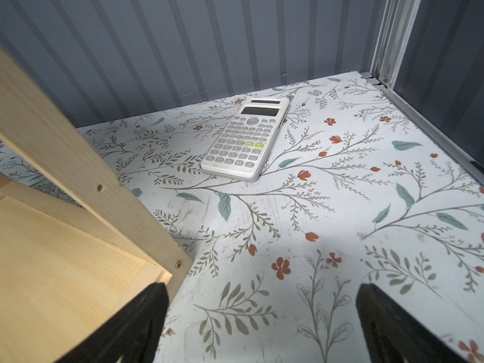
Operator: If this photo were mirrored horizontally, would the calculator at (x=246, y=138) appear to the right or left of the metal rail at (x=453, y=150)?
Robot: Right.
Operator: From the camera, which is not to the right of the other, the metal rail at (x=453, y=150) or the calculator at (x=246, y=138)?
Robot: The calculator.
